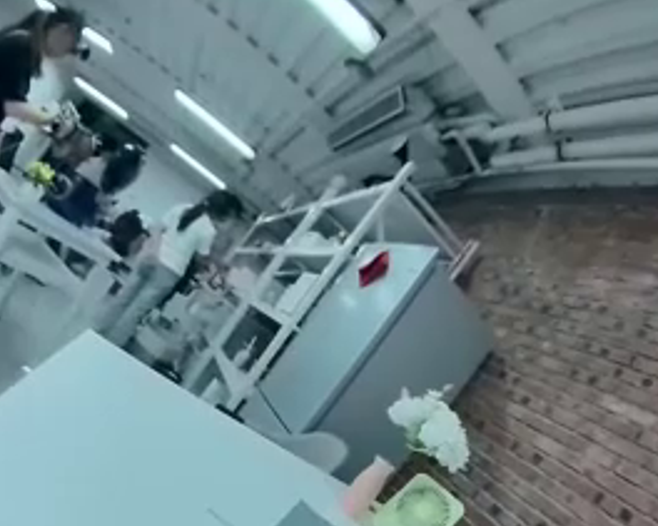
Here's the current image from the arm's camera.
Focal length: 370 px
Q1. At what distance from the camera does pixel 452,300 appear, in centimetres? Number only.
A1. 147.3

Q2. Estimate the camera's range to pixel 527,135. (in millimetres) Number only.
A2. 1977

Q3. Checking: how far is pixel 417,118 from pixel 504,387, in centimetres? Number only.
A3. 198.2

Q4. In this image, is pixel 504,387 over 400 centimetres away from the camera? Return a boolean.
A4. false

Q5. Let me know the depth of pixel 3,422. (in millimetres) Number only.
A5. 258

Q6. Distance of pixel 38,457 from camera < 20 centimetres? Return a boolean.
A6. false

